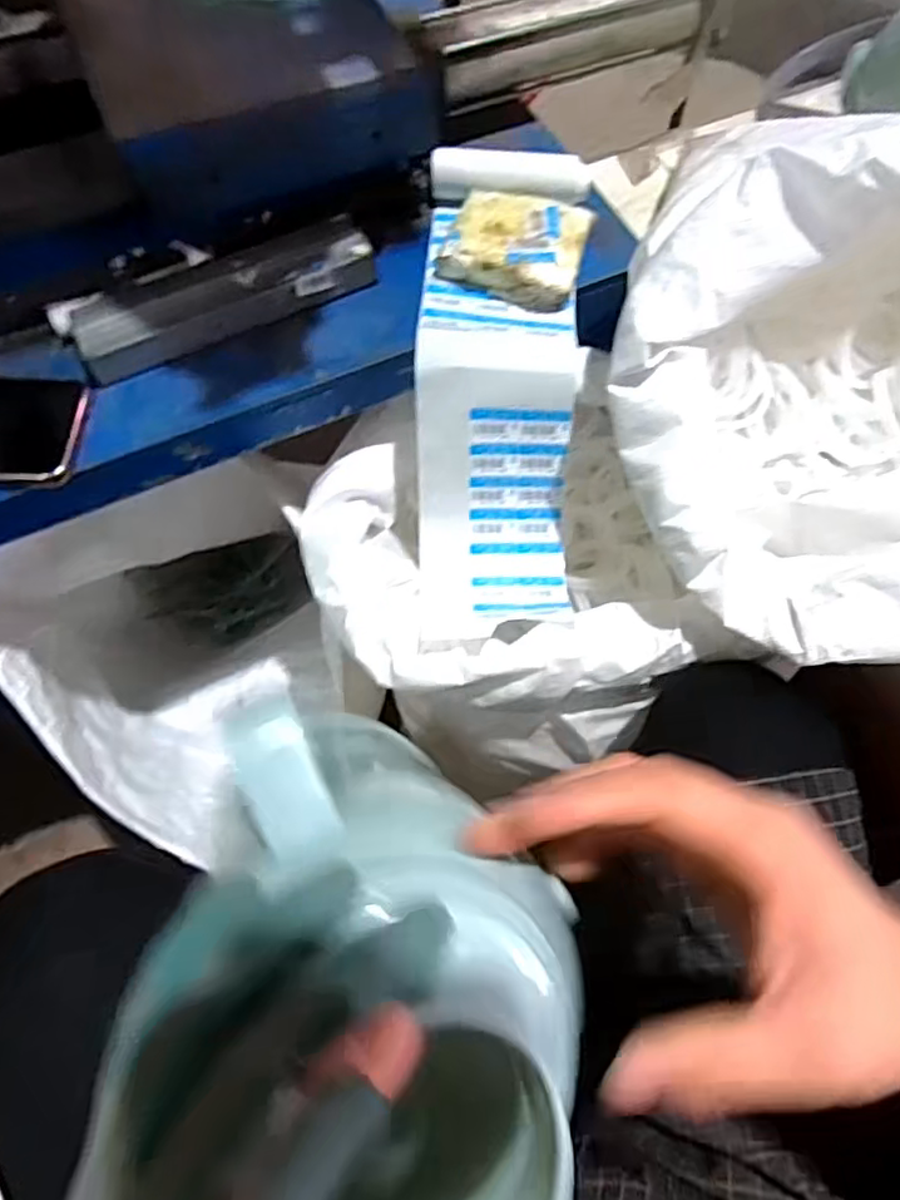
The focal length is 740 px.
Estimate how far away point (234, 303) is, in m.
0.501
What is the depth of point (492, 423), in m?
0.506
